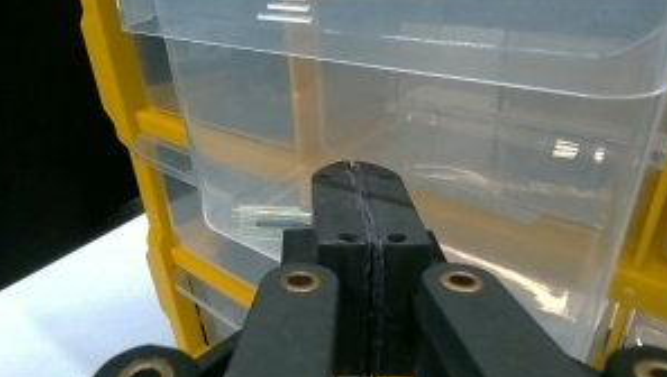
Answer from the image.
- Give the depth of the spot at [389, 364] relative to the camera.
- The spot at [389, 364] has a depth from the camera of 8.9 centimetres.
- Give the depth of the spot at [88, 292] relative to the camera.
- The spot at [88, 292] has a depth from the camera of 45.9 centimetres.
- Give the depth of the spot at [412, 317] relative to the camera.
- The spot at [412, 317] has a depth from the camera of 8.5 centimetres.
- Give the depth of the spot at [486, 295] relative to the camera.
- The spot at [486, 295] has a depth from the camera of 7.3 centimetres.
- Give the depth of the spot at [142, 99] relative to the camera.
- The spot at [142, 99] has a depth from the camera of 26.5 centimetres.
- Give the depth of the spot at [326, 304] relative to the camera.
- The spot at [326, 304] has a depth from the camera of 7.0 centimetres.
